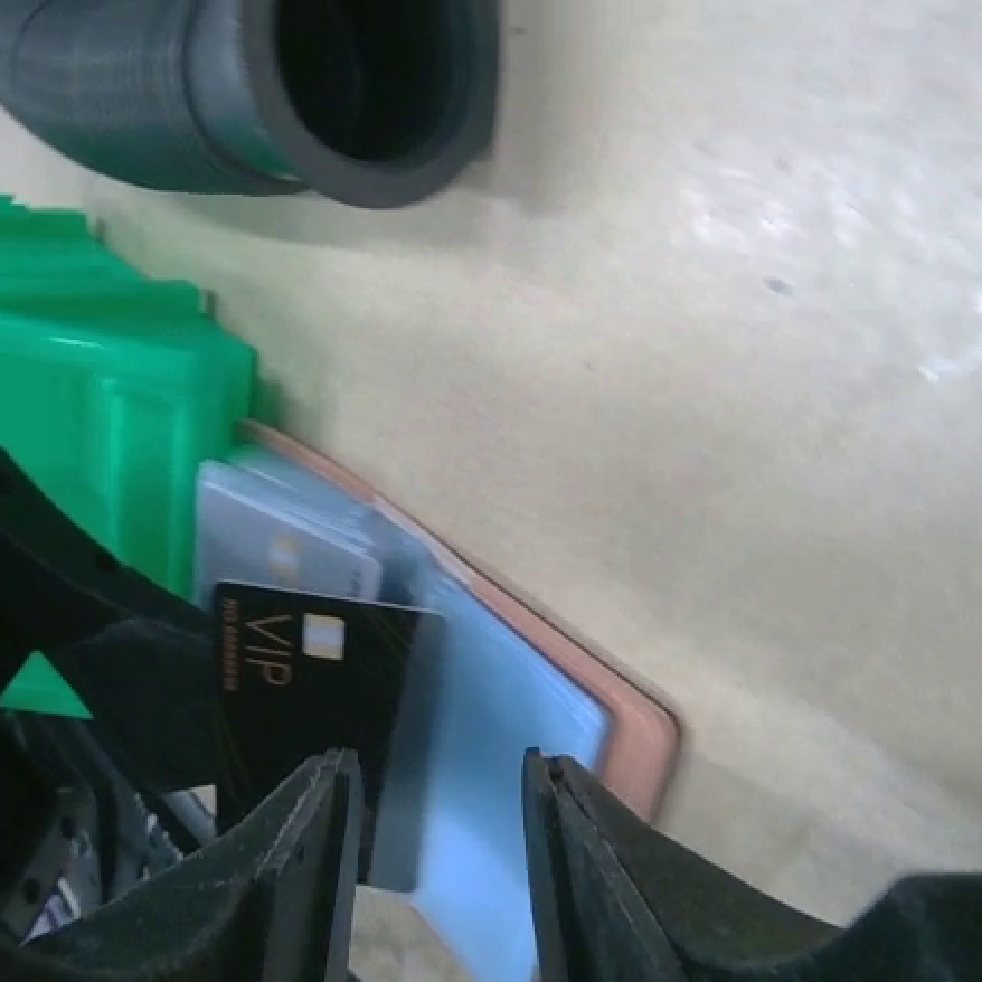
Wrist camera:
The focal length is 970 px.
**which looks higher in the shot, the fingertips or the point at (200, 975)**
the fingertips

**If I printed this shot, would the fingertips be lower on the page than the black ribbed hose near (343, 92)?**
yes

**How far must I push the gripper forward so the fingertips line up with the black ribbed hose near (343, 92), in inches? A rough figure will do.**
about 5 inches

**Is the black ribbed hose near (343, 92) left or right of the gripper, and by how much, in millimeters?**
20 millimeters to the left

